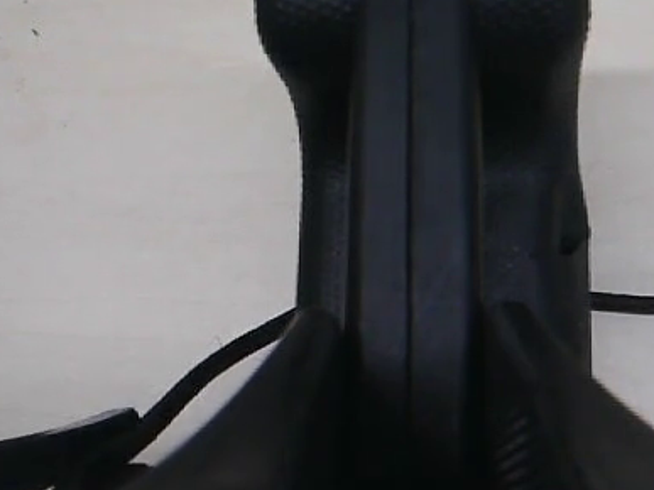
**Need to know if the point at (506, 146) is further from the camera than the point at (421, 63).**
Yes

**Okay, how far behind the point at (639, 463) does the point at (129, 369) sit (inches)? Digits only.**
11.7

**Is the point at (249, 320) nearer to the camera than the point at (528, 468), or the other way round?**
point at (528, 468)

**At what distance from the camera does the point at (151, 372) appear (inches)? Digits only.**
14.5

